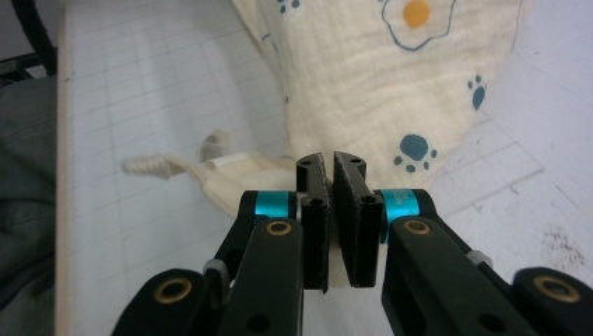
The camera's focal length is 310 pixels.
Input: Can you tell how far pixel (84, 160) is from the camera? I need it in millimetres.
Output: Roughly 178mm from the viewpoint.
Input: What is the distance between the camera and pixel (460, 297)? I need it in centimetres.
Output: Around 4.9cm.
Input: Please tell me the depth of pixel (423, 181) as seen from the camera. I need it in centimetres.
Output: It's roughly 15.1cm from the lens.
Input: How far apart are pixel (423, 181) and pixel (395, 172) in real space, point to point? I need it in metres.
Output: I'd say 0.015m.
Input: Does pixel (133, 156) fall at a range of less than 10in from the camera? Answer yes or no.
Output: Yes
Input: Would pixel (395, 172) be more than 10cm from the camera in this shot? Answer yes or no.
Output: Yes
